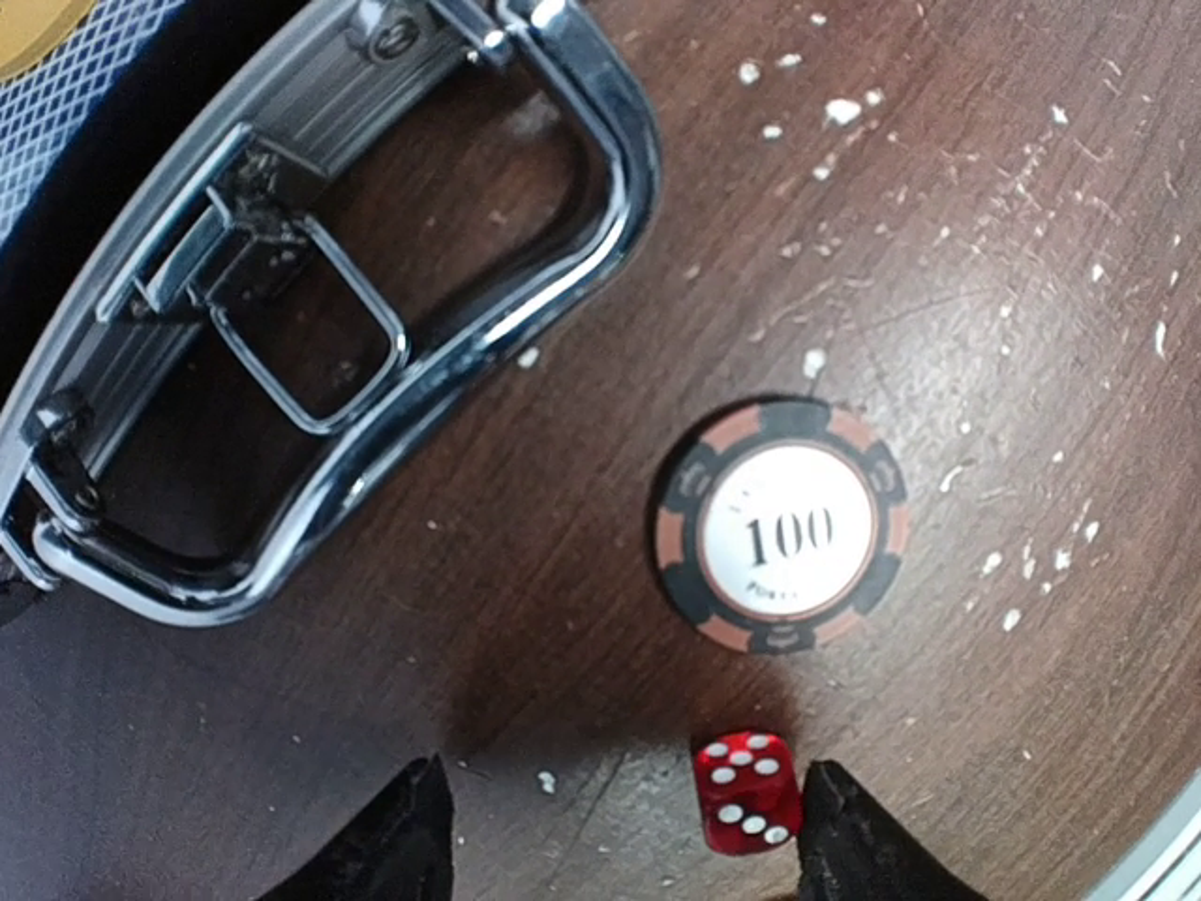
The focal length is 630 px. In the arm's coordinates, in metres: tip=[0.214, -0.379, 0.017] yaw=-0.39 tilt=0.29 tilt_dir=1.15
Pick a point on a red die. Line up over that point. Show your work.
Red die: pixel (751, 793)
Spot straight below the gripper: (623, 768)
Gap right in the image ≈ 0.019 m
Gap up in the image ≈ 0.004 m
Image right, in the arm's axes = (cos(yaw), sin(yaw)) = (cos(-0.39), sin(-0.39)) = (0.925, -0.380)
Image up, in the arm's axes = (-sin(yaw), cos(yaw)) = (0.380, 0.925)
Move = gap right · image right + gap up · image up = 0.019 · (0.925, -0.380) + 0.004 · (0.380, 0.925) = (0.019, -0.004) m
Target = tip + move = (0.214, -0.379) + (0.019, -0.004) = (0.233, -0.383) m
Distance to move = √(0.019² + (-0.004)²) = 0.019 m
Lined up before the move (within 0.02 m)? 0.019 < 0.02, so yes
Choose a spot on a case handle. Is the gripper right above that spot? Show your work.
Case handle: pixel (612, 222)
Spot straight below the gripper: (623, 768)
Gap right in the image ≈ -0.002 m
Gap up in the image ≈ 0.086 m
Image right, in the arm's axes = (cos(yaw), sin(yaw)) = (cos(-0.39), sin(-0.39)) = (0.925, -0.380)
Image up, in the arm's axes = (-sin(yaw), cos(yaw)) = (0.380, 0.925)
Move = gap right · image right + gap up · image up = -0.002 · (0.925, -0.380) + 0.086 · (0.380, 0.925) = (0.031, 0.080) m
Target = tip + move = (0.214, -0.379) + (0.031, 0.080) = (0.245, -0.299) m
Distance to move = √(0.031² + 0.080²) = 0.086 m
Lined up (within 0.02 m)? 0.086 ≥ 0.02, so no
